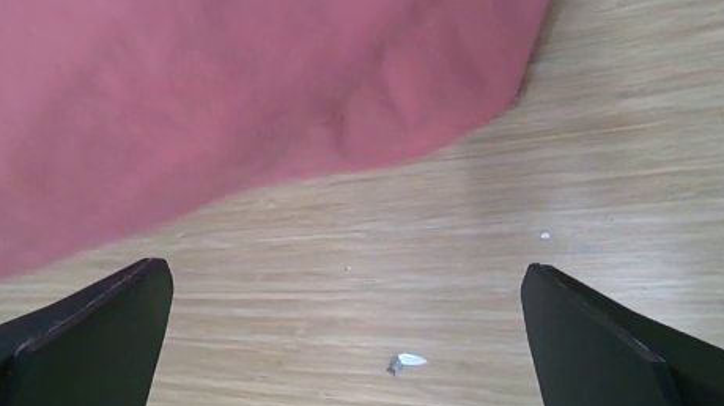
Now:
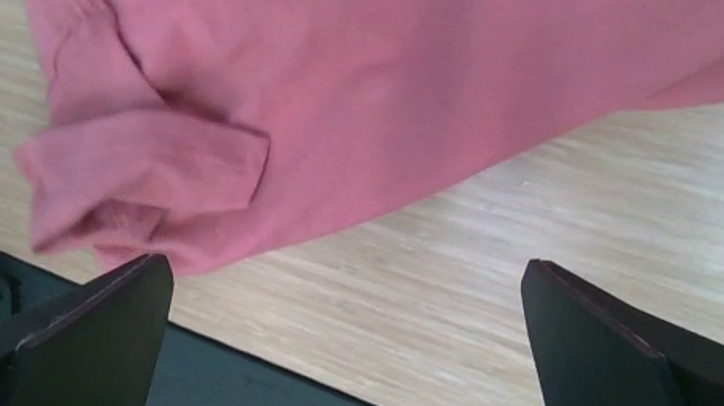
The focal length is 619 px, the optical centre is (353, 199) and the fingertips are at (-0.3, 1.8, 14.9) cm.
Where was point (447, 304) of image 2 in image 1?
[338, 386]
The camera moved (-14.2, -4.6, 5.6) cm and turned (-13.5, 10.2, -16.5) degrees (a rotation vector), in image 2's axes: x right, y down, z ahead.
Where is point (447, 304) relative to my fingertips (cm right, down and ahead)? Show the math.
Match in image 1: (338, 386)
Lens distortion: small
Without the rotation = (338, 386) rotated by (13.5, -10.2, 16.5) degrees = (198, 212)
Shift in x = 198 − 447 = -249 px
Pixels from centre = 198 − 353 = -155 px
Depth = (focal length × move right − pixels from centre × move ahead) ÷ shift = (619 × (-14.2) − (-155) × 5.6) ÷ (-249) = (-8789.8 − (-868)) ÷ (-249) = -7921.8 ÷ (-249) = 31.8 cm
Right of the camera = (x − centre x) × depth ÷ focal length = (447 − 353) × 31.8 ÷ 619 = 4.8 cm
Down from the camera = (y − centre y) × depth ÷ focal length = (304 − 199) × 31.8 ÷ 619 = 5.4 cm
From the fingertips = (right, down, depth) − fingertips = (4.8, 5.4, 31.8) − (-0.3, 1.8, 14.9) = (5.1, 3.6, 16.9) cm
Between the fingers? no
